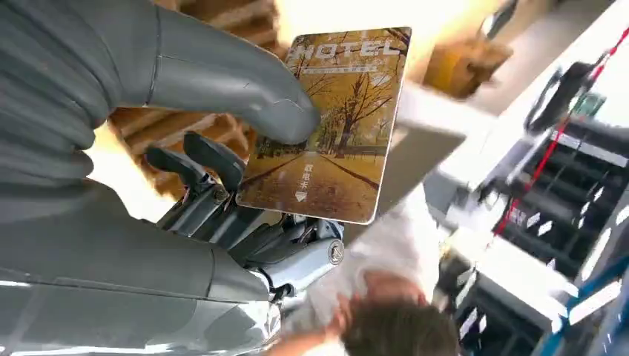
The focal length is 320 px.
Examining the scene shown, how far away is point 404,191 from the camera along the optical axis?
466 millimetres

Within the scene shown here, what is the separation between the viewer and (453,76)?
779mm

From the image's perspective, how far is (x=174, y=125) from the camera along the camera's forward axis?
31.7cm

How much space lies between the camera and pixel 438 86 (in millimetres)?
811

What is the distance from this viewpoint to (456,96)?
790 mm

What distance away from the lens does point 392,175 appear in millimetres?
497

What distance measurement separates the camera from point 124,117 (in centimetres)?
29.4
